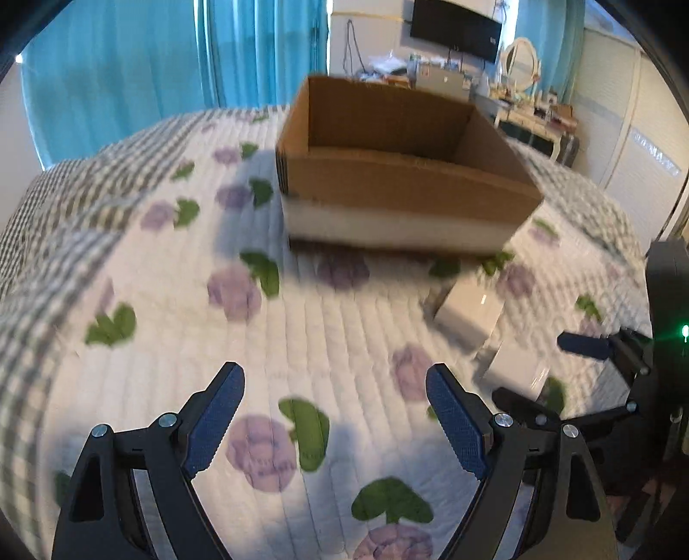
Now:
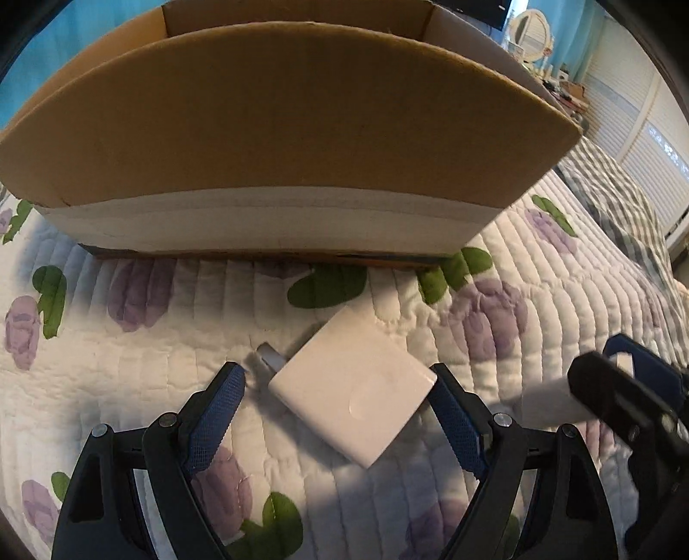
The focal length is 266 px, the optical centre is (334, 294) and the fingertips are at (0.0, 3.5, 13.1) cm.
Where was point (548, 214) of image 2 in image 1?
[542, 227]
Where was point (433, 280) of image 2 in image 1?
[488, 265]
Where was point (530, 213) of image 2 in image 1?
[531, 229]
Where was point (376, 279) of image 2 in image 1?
[464, 264]
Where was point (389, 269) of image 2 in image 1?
[468, 260]
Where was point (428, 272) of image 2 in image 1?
[486, 261]
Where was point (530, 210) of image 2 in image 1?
[531, 227]
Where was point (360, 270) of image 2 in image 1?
[456, 260]
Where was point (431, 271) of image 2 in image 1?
[488, 260]
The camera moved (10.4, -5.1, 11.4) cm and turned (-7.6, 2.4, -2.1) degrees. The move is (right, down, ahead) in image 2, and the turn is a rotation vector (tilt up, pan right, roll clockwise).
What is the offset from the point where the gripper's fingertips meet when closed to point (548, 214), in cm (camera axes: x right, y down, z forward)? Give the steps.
Match in image 1: (542, 227)
Lens distortion: too large to triangulate
Estimated depth ≈ 14.8 cm
Right of the camera ≈ 16.5 cm
Down from the camera ≈ -6.2 cm
Offset = (right, down, depth) - fingertips = (16.5, -6.2, 14.8) - (0.0, 3.5, 13.1) = (16.5, -9.7, 1.7) cm
Between the fingers? no
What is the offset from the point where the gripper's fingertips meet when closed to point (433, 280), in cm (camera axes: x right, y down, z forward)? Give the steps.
Match in image 1: (488, 265)
Lens distortion: too large to triangulate
Estimated depth ≈ 13.8 cm
Right of the camera ≈ 5.4 cm
Down from the camera ≈ -0.8 cm
Offset = (right, down, depth) - fingertips = (5.4, -0.8, 13.8) - (0.0, 3.5, 13.1) = (5.4, -4.3, 0.7) cm
Between the fingers? no
